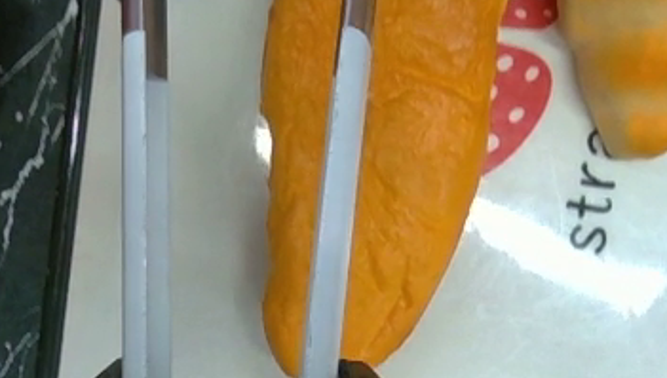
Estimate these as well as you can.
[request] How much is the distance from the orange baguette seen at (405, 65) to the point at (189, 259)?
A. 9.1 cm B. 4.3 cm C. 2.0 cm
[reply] A
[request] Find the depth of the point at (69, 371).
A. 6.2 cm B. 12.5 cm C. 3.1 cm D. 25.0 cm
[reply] D
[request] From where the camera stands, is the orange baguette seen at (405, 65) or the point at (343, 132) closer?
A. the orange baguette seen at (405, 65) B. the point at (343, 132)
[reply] B
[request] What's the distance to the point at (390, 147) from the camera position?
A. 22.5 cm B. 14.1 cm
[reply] A
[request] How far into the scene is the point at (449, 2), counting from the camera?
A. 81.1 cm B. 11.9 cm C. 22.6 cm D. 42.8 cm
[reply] C
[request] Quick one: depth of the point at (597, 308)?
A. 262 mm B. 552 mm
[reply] A
